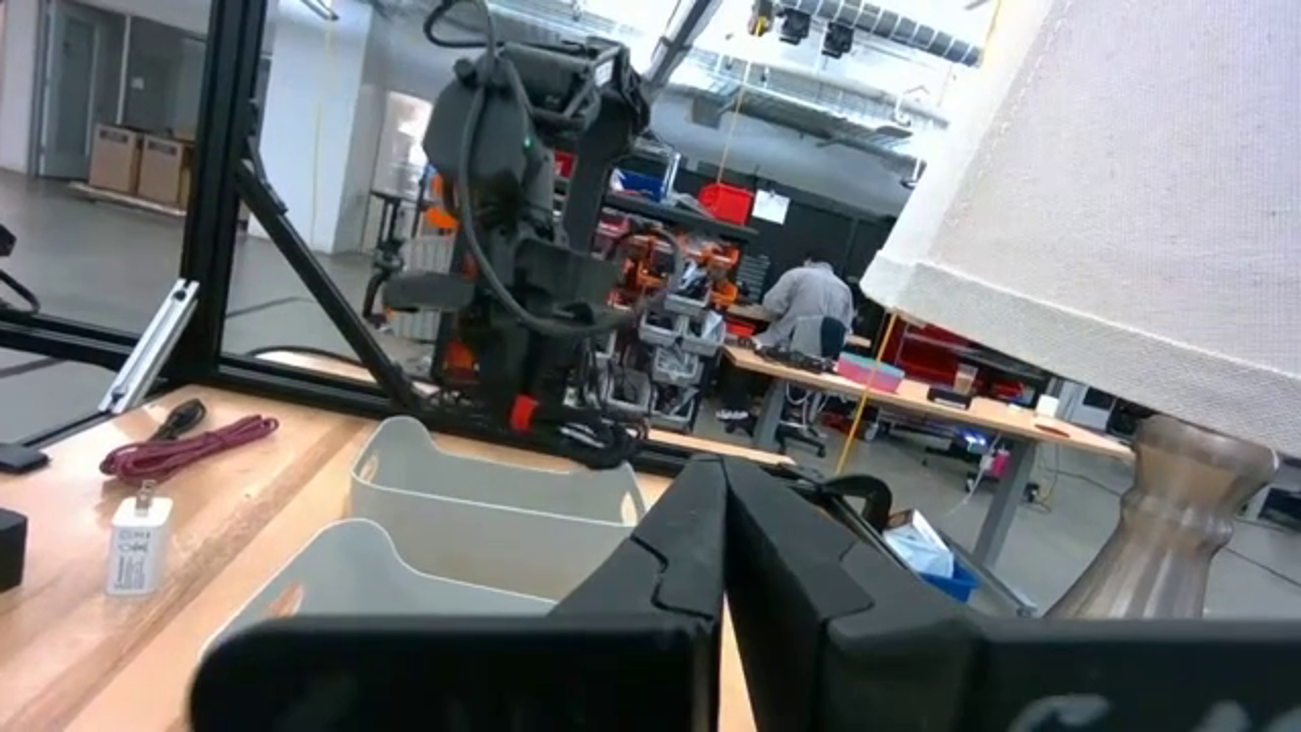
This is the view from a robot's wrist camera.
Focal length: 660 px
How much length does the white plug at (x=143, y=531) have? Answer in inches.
2.3in.
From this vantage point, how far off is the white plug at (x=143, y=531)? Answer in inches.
14.4in.
